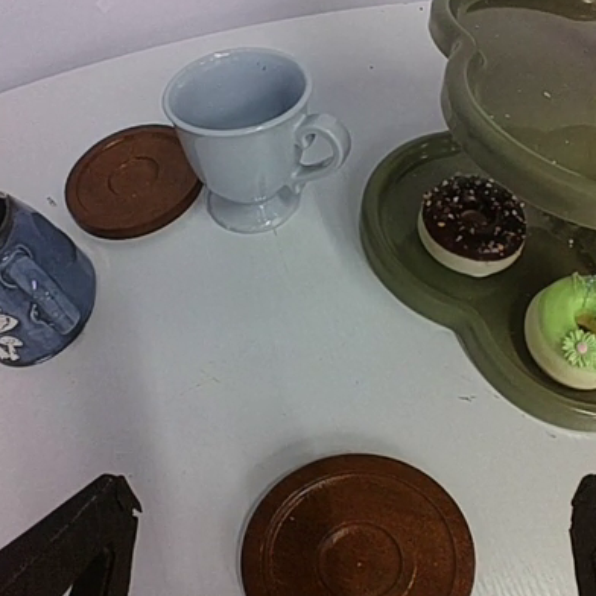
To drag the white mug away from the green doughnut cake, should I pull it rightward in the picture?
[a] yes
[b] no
[b]
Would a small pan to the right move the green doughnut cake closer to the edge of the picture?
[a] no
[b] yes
[a]
